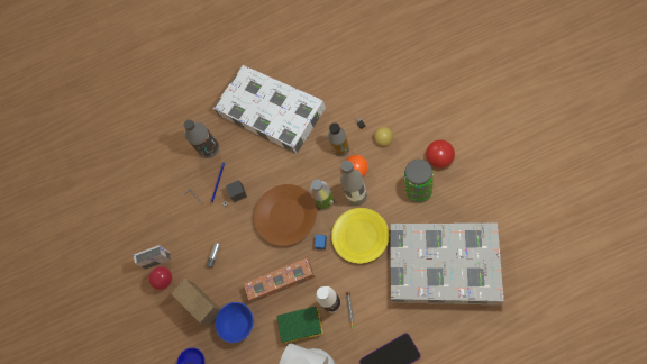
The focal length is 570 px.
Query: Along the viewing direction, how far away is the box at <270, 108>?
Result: 5.7ft
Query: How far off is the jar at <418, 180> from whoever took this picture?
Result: 4.9ft
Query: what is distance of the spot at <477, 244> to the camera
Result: 4.9ft
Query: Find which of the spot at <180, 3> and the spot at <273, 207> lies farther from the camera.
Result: The spot at <180, 3>
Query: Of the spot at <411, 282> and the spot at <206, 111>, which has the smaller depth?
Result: The spot at <411, 282>
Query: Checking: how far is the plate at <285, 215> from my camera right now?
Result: 5.5ft
